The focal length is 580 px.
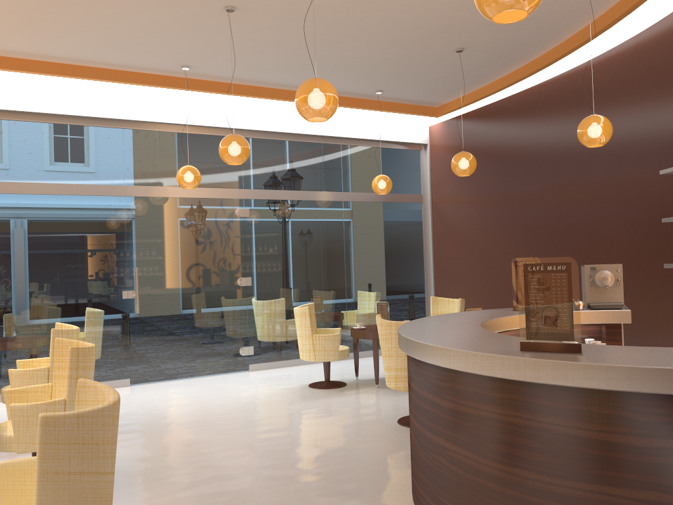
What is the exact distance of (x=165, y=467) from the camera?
4.46m

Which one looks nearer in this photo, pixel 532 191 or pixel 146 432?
pixel 146 432

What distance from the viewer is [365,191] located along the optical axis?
9.43 m

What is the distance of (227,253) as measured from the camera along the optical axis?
833 cm

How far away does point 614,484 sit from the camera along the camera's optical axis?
2.26m

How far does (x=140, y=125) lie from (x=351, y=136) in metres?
3.19

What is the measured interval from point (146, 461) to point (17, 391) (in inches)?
43.7

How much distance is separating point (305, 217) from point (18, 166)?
3902 millimetres

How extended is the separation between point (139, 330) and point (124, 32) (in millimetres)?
3732

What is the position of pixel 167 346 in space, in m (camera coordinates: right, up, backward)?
(-2.28, -1.28, -7.89)

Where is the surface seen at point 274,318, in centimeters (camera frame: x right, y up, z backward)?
(-92, -98, -862)

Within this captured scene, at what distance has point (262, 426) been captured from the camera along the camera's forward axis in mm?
5526

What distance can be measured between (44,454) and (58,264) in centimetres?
578

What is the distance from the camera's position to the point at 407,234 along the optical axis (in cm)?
978

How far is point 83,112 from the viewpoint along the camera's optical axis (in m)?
7.41

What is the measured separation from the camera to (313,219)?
8971 mm

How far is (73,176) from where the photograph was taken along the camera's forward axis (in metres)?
7.41

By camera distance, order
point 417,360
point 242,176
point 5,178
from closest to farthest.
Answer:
1. point 417,360
2. point 5,178
3. point 242,176

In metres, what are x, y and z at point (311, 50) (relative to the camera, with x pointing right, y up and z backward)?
(-0.29, 2.35, -6.77)

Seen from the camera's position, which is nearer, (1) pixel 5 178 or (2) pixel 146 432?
(2) pixel 146 432

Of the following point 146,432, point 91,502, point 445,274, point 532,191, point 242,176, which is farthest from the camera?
point 445,274

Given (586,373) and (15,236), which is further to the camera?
(15,236)

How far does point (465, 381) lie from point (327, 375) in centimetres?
465
